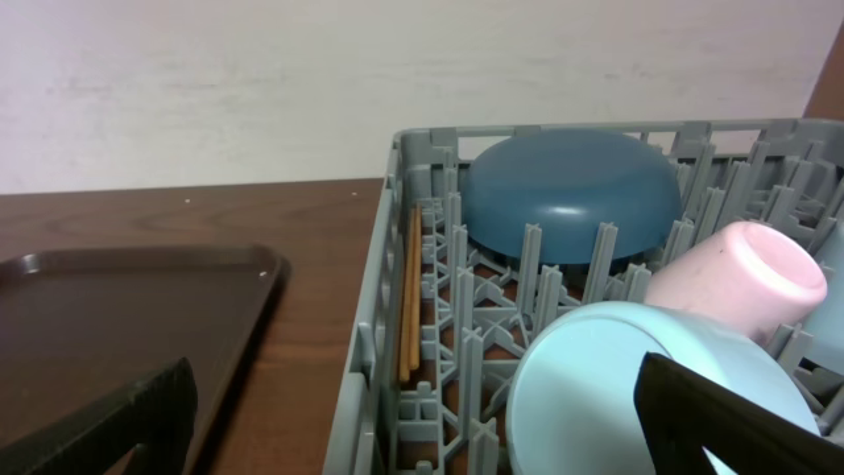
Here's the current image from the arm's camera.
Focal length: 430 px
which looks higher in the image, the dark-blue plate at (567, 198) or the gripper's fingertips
the dark-blue plate at (567, 198)
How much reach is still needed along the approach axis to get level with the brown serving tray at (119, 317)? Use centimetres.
23.3
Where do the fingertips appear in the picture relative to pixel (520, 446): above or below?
above
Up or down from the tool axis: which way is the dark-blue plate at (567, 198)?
down
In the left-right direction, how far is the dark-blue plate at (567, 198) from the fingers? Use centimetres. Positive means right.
11.4
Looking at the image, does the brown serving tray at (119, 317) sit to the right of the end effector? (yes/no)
no
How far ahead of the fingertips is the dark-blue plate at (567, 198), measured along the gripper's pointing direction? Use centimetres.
24.2
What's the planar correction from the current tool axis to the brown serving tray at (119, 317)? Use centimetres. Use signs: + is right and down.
[-26.2, 14.7]
